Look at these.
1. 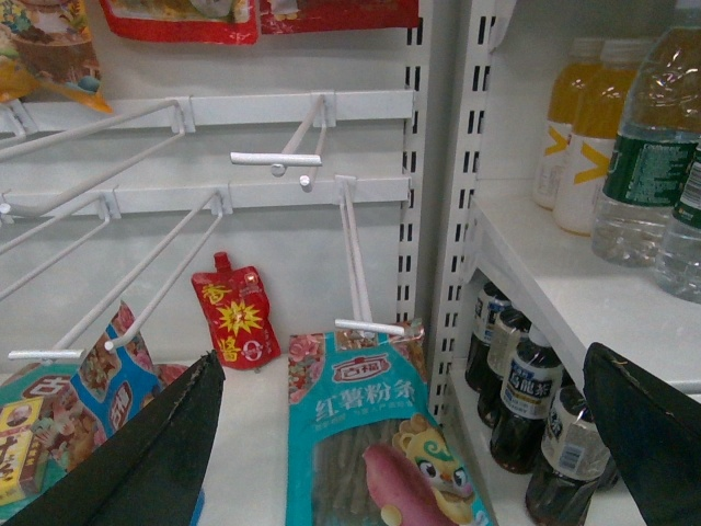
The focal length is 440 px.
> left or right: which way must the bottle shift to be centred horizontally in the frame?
left
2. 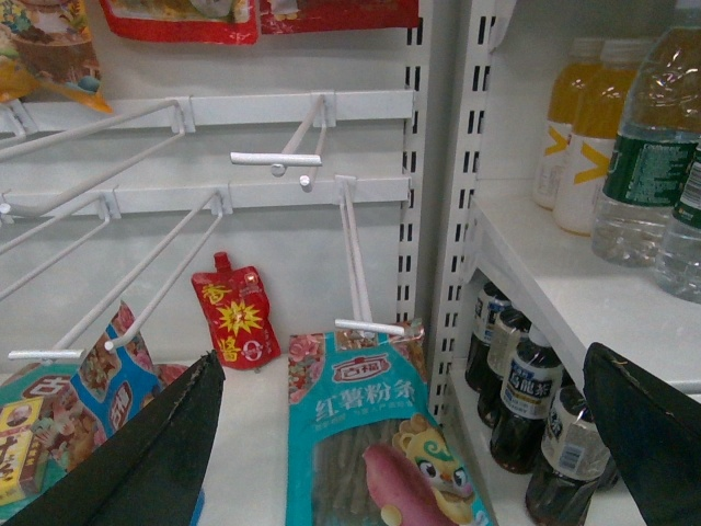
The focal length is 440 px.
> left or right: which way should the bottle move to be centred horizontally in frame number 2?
left
